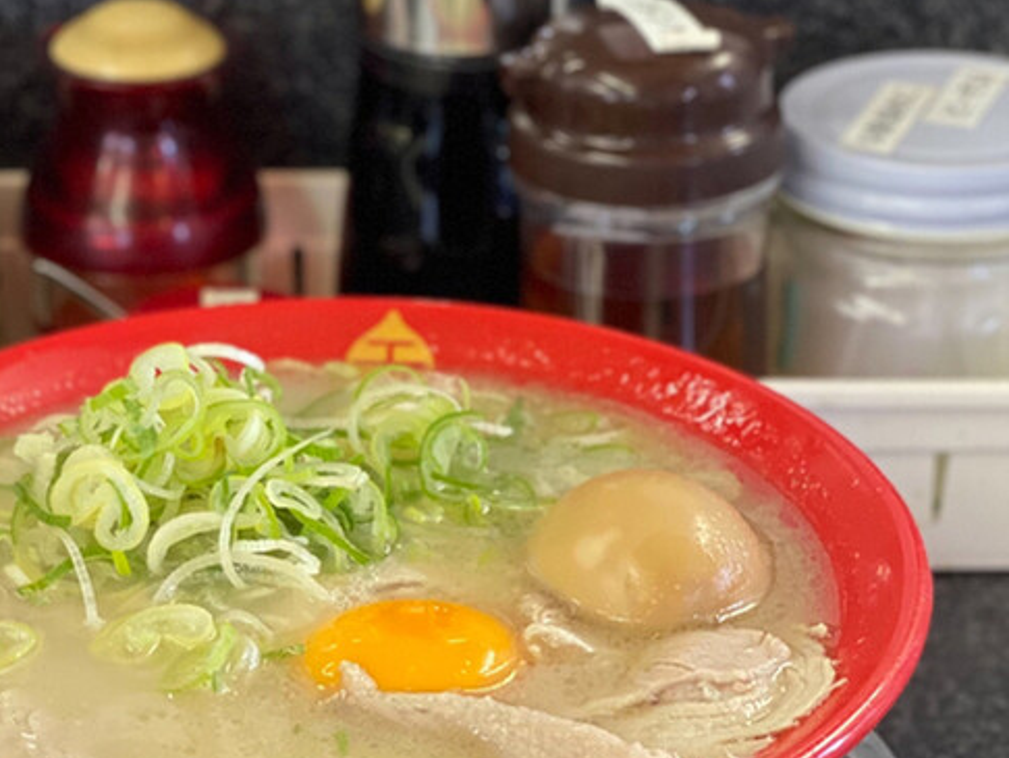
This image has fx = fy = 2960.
Find the depth of point column 318, row 648. Tell me briefly. Somewhere near 57.5cm.
Estimate the distance from the camera to the brown jar lid at column 644, row 111. Tell me briefly. Maybe 70.5cm.
What's farther from the viewpoint: point column 466, row 320 or point column 214, row 5? Answer in a sentence. Point column 214, row 5 sits farther back.
Is point column 503, row 459 more in the foreground than the red shaker with gold lid at column 135, row 167? Yep
Let me know the depth of the condiment container at column 648, row 167. Answer in a sentence. It's 71.0cm away.
How much distance lies between the brown jar lid at column 644, row 111 and the condiment container at column 648, row 167, point to point? Answer in a sentence. I get 1.4cm.
